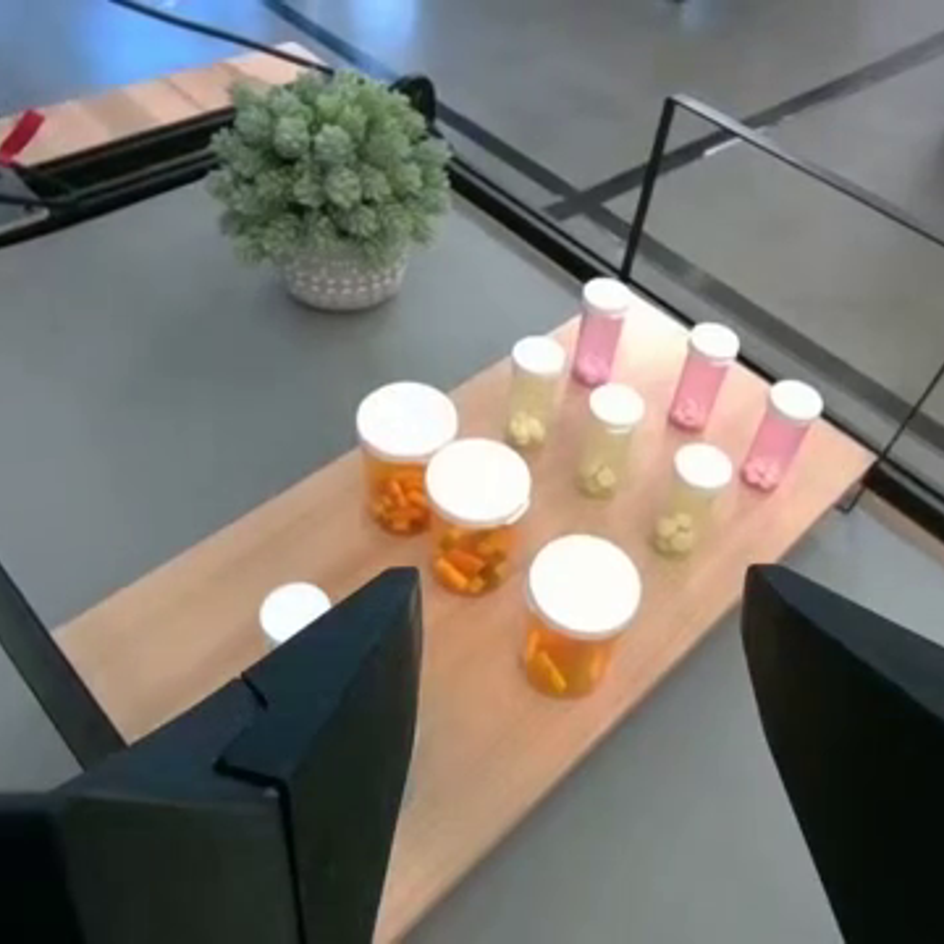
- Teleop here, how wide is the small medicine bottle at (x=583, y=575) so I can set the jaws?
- 0.040 m.
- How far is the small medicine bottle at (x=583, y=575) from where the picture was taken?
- 0.340 m.
